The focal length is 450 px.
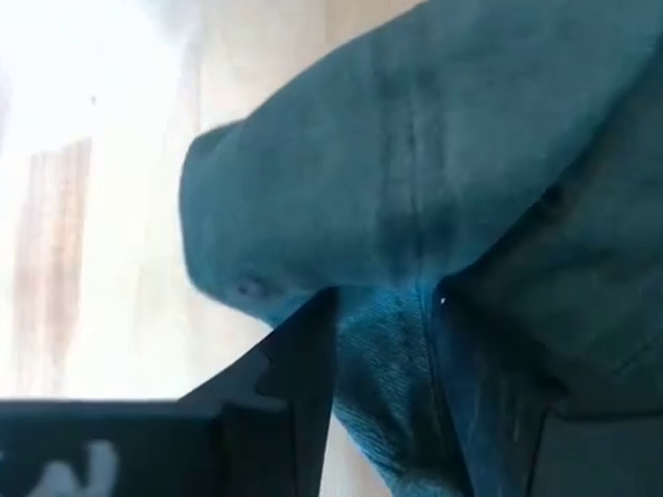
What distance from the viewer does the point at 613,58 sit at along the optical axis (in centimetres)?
10.1

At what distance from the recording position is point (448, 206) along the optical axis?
3.92 inches

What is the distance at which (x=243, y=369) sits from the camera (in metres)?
0.070

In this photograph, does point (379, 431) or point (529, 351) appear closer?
point (529, 351)

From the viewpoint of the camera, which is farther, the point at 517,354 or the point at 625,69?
the point at 625,69

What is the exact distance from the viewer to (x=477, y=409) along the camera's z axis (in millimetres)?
81

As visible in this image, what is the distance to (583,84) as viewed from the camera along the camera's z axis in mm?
101

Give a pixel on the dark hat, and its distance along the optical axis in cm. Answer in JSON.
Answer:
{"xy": [387, 366], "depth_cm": 11.3}

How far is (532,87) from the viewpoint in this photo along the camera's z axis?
102 millimetres

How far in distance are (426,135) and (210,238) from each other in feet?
0.203

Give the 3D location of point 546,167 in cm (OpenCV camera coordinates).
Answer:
(4.8, -1.8, 9.8)

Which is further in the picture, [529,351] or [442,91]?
[442,91]

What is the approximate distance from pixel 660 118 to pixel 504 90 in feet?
0.123

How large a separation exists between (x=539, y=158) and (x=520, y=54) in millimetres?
27

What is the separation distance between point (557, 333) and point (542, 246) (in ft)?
0.069

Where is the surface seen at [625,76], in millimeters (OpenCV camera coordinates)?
(67, -39, 100)

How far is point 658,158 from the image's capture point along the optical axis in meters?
0.103

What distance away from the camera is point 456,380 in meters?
0.091
